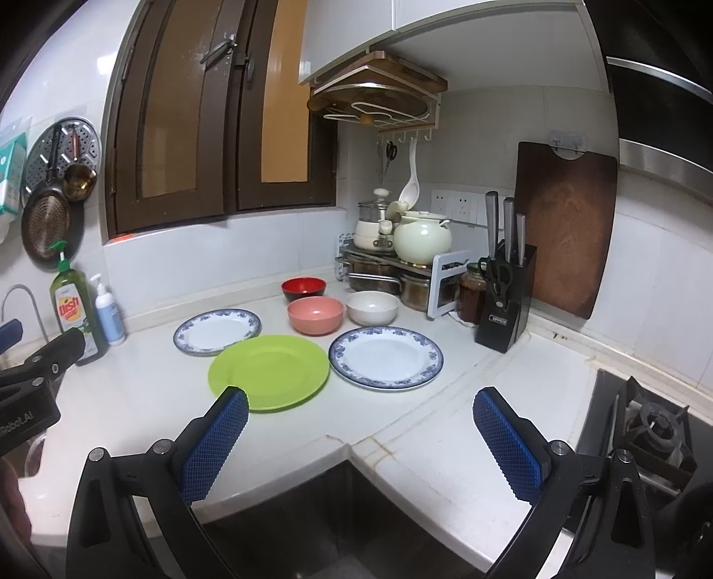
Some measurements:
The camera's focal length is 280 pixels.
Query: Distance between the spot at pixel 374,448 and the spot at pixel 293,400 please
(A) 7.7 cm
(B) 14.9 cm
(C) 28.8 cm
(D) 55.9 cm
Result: (B)
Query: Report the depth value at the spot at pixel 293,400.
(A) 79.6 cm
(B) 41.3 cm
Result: (B)
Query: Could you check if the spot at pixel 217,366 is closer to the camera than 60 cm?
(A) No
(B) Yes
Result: (B)
